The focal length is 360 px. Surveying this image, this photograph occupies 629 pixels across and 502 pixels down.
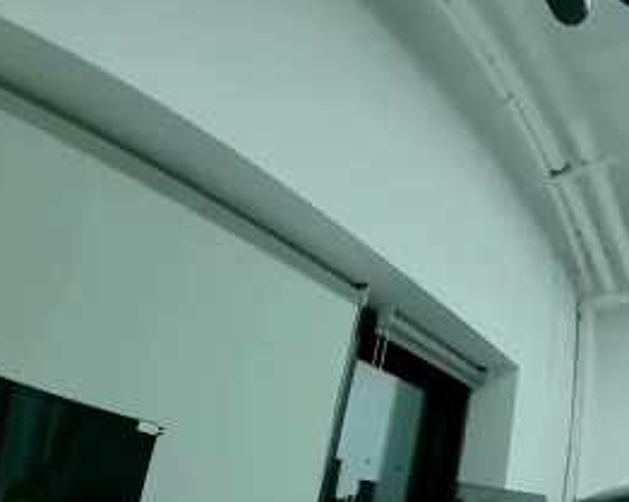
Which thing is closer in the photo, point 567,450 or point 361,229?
point 361,229

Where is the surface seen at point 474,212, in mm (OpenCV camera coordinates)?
(688, -198, 1555)

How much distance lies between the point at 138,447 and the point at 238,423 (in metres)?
0.49

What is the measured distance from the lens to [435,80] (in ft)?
5.48

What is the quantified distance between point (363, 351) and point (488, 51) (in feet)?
4.49

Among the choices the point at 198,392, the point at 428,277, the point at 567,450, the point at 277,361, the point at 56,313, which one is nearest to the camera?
the point at 56,313

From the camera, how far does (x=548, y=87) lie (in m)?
1.50

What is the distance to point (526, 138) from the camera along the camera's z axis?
5.597 ft

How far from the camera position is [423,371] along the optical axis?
4.733 feet

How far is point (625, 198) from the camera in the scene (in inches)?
99.74

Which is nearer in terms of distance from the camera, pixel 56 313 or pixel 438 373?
pixel 56 313

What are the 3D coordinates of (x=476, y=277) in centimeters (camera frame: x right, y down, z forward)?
(66.1, 8.3, 142.1)

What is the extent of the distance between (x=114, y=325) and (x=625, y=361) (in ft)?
10.56

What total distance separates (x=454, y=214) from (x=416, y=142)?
0.32m

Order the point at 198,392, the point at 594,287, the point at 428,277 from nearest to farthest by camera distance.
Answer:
the point at 198,392 < the point at 428,277 < the point at 594,287

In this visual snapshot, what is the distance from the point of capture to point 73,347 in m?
0.69

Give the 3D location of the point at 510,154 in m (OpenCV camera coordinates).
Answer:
(1.132, -0.640, 2.075)

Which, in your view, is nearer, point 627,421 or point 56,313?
point 56,313

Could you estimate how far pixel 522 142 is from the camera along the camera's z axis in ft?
6.54

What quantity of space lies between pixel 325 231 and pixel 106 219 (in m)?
0.54

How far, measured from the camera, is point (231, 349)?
0.88 m

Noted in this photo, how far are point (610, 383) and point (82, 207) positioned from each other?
10.704 feet

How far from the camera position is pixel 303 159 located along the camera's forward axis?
99.8 cm
